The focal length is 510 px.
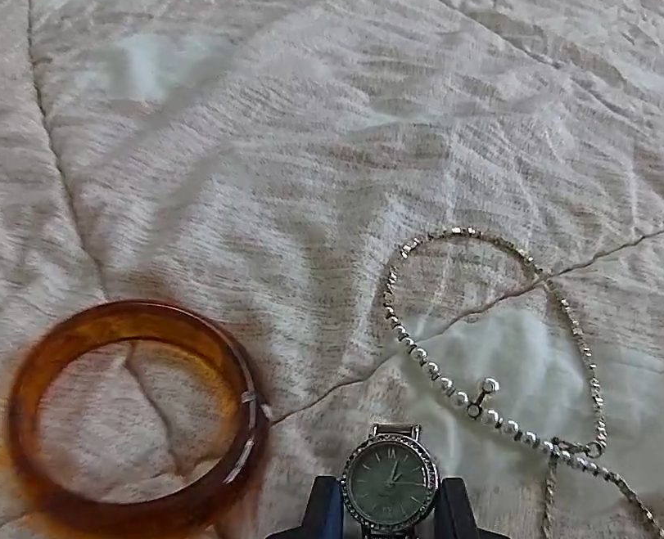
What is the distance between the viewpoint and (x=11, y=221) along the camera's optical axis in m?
0.18

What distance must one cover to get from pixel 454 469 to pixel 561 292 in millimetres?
77

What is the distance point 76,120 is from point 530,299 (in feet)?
0.72

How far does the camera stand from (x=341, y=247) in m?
0.17

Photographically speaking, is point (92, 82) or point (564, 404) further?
point (92, 82)

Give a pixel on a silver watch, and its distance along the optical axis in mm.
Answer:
[390,480], 110 mm

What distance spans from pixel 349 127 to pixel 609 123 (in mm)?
151

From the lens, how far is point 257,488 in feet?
0.38

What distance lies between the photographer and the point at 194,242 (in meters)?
0.17

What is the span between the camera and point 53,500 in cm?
10.1

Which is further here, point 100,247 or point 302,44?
point 302,44

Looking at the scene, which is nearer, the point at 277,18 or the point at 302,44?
the point at 302,44

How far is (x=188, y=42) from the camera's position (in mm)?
272

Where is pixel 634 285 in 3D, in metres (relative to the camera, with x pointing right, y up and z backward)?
(0.113, -0.002, -0.166)

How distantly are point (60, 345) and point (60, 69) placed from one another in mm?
217

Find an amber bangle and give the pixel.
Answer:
(115,502)

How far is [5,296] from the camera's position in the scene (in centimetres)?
15.2

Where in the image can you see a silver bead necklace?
(425, 363)

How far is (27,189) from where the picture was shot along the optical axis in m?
0.19

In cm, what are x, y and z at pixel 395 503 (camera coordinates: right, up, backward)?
(1.4, -5.4, -10.6)
